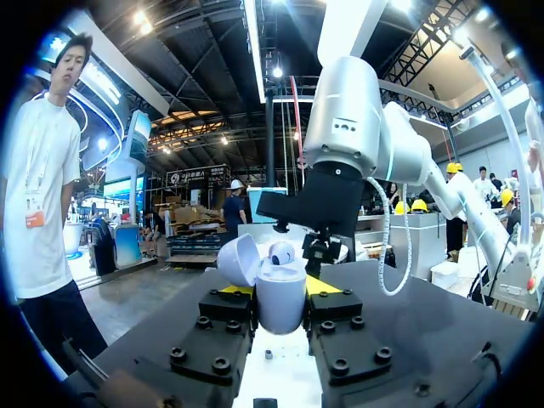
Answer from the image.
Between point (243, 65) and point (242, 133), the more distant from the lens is point (242, 133).
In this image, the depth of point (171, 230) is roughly 9 ft.
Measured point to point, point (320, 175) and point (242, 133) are 20 ft apart.
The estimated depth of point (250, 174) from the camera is 20 ft.
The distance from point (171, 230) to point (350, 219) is 11 ft.
